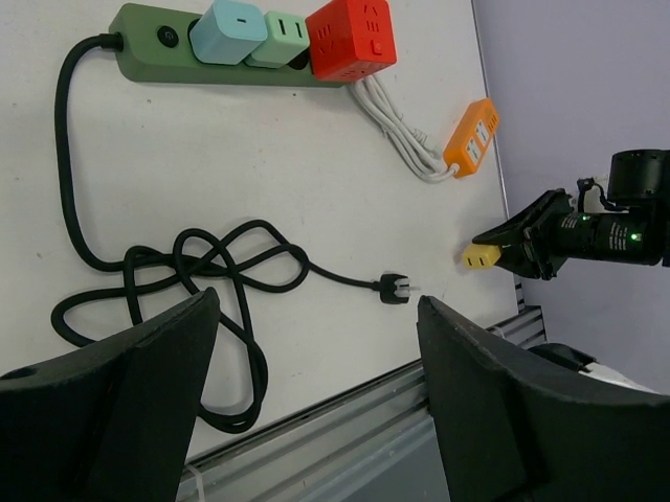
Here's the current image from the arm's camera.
### Which is horizontally closer to the right edge of the image, the green power strip or the pale green USB adapter at pixel (287, 41)?
the pale green USB adapter

### If the robot visits the green power strip first and then the pale green USB adapter at pixel (287, 41), which way does it travel between them, left or right?
right

### If the goal is to get the teal charger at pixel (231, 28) nearer the photo's vertical midline, should I tap its left or right side?
left

### If a vertical line is drawn on the image halfway between the red adapter at pixel (352, 44) and the teal charger, is the red adapter at pixel (352, 44) to its left or right?
right

